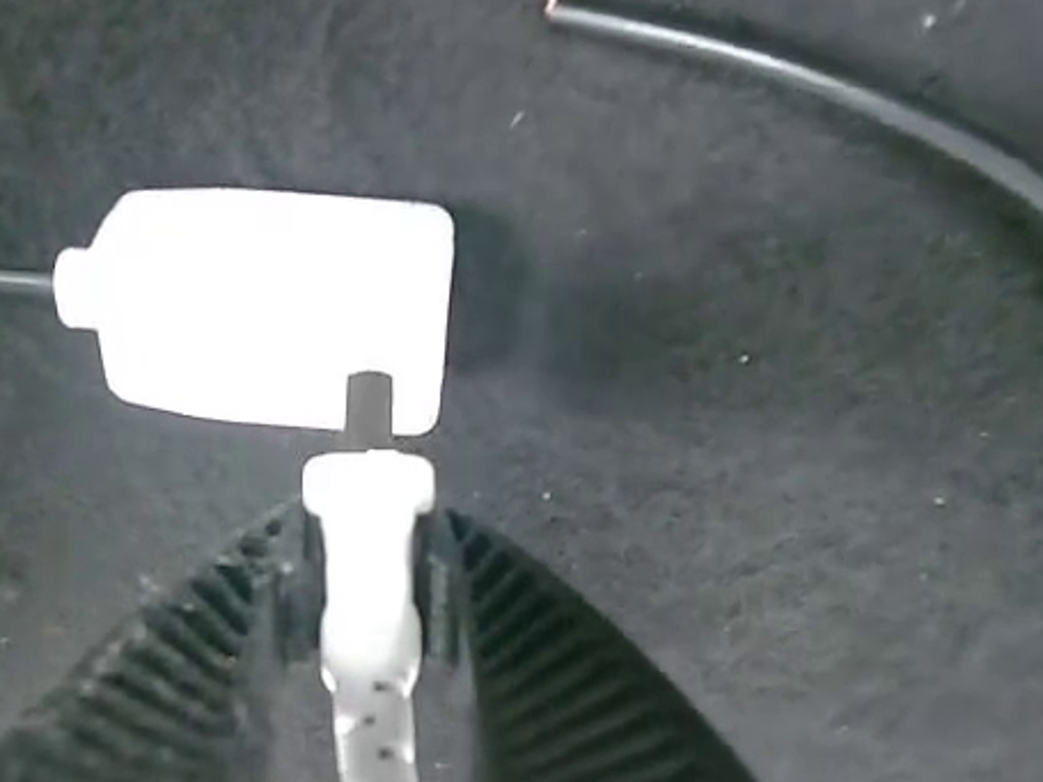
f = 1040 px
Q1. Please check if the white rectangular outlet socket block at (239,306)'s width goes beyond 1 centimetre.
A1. Yes.

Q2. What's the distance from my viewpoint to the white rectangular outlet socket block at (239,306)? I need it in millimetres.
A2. 132 millimetres.

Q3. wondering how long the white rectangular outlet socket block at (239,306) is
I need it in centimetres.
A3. 5.0 centimetres.

